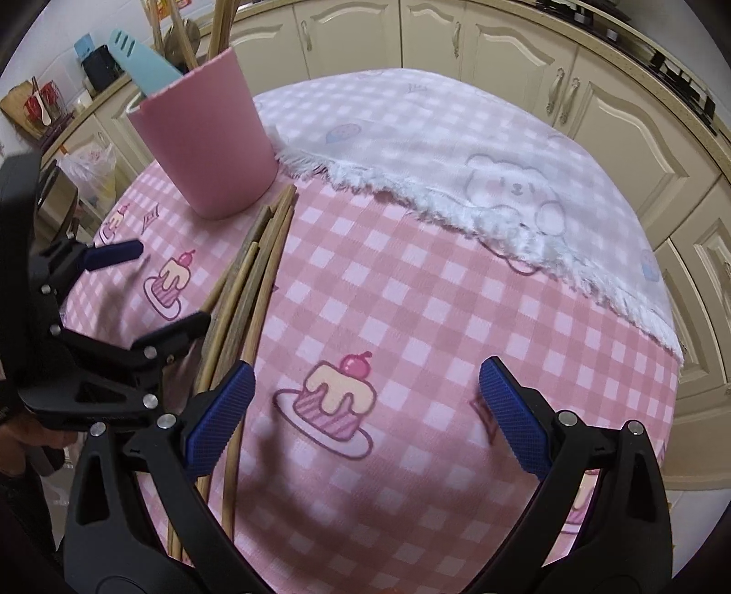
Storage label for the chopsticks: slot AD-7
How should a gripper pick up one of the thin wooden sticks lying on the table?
Close the fingers gently across the stick's narrow width near its middle, then lift it straight up.
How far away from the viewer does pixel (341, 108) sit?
Roughly 23.4 cm from the viewpoint.
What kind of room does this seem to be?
It looks like a kitchen, with cream cabinets and a stove along the counter.
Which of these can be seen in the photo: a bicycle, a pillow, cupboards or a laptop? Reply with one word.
Cupboards
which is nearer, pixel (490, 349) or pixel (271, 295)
pixel (490, 349)
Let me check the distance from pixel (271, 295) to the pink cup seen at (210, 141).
Around 10.2 cm.
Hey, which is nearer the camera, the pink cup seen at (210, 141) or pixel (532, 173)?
Pretty sure it's the pink cup seen at (210, 141).
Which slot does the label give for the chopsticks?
The label says the chopsticks go in slot AD-7.
